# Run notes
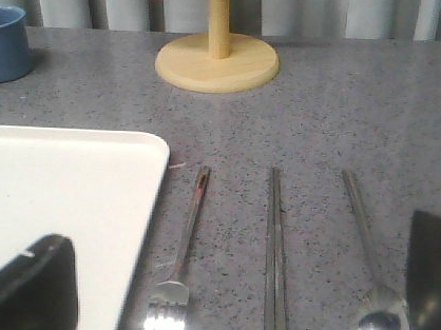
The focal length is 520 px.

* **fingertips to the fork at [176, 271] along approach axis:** 8 inches.
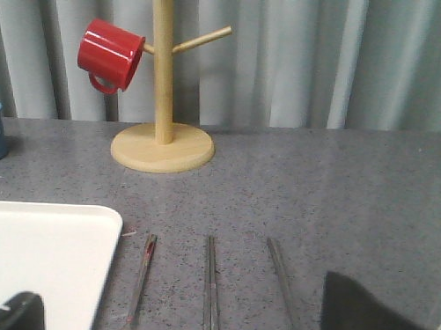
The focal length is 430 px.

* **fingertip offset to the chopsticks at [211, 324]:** Right: 1 inch / down: 6 inches / forward: 8 inches.
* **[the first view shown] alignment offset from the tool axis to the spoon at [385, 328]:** Right: 3 inches / down: 6 inches.
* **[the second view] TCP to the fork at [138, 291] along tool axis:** 9 inches.
